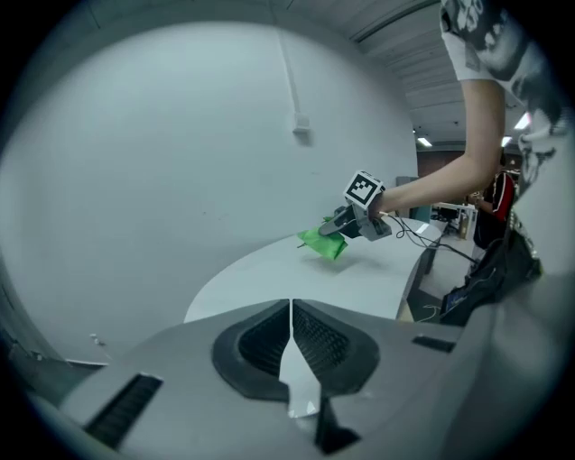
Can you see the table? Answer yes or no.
Yes
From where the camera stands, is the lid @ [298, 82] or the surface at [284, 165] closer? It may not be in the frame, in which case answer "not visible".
not visible
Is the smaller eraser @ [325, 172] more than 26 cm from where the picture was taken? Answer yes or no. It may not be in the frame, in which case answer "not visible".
not visible
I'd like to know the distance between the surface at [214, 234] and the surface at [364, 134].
Around 120.4 cm
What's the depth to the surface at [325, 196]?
Around 77.5 cm
